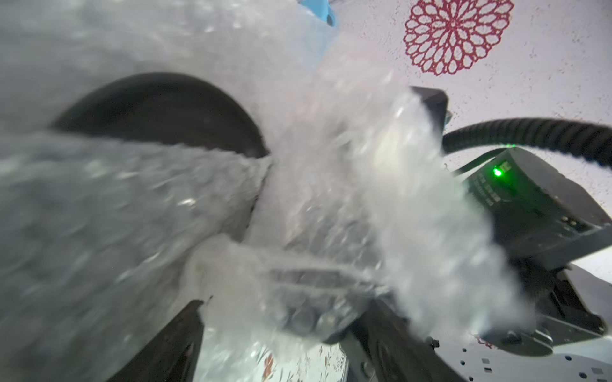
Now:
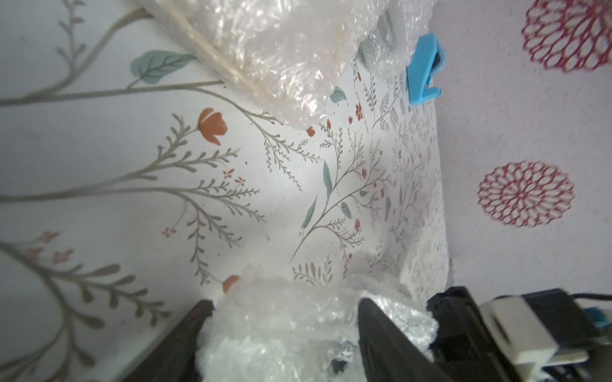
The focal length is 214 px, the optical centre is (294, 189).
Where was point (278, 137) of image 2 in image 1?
out of view
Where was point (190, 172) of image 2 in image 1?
out of view
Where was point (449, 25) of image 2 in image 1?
[348, 27]
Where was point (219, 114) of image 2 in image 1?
out of view
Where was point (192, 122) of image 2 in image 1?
out of view
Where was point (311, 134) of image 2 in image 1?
out of view
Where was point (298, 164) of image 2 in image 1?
out of view
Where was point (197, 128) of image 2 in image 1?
out of view
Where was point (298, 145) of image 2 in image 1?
out of view
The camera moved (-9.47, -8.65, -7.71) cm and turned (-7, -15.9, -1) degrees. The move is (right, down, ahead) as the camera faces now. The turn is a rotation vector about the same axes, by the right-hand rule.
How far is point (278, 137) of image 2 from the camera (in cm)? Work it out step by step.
Match in image 1: out of view, so can't triangulate
Depth by eye ≈ 12.7 cm
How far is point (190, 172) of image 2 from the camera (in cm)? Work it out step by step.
Match in image 1: out of view, so can't triangulate
Depth by eye ≈ 9.2 cm
